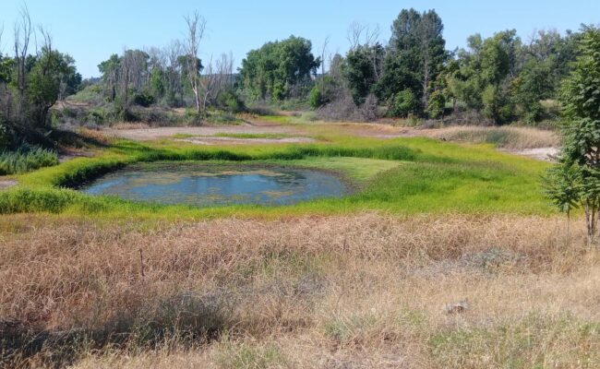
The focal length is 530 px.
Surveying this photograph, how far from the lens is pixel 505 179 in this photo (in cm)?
1912

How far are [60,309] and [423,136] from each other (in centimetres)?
3330

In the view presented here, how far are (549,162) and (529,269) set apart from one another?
17.9 metres

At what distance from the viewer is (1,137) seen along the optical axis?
2053 cm

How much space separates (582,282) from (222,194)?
41.1ft

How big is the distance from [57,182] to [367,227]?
11733 millimetres

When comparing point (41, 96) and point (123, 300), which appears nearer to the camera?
point (123, 300)

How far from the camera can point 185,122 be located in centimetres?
5078

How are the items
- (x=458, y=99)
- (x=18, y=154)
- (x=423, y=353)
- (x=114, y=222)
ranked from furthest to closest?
1. (x=458, y=99)
2. (x=18, y=154)
3. (x=114, y=222)
4. (x=423, y=353)

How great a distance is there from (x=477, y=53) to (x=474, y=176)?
31826 millimetres

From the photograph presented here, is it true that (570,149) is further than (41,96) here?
No

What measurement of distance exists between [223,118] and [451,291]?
52.2m

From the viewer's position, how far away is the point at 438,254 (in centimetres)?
1000

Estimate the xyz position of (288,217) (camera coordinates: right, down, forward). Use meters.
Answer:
(-0.29, 0.81, 13.00)

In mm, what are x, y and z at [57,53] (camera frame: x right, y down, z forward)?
(-16101, -8679, 34969)

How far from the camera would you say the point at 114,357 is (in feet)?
15.5

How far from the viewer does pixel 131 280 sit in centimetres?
824

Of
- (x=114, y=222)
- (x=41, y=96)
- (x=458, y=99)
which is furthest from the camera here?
(x=458, y=99)

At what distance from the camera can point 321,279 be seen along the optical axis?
810cm

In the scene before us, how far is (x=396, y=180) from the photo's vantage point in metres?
18.8

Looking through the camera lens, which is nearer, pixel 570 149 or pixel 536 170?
pixel 570 149

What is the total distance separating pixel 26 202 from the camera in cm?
1352

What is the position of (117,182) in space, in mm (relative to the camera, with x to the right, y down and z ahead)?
(-6939, -88, 20031)
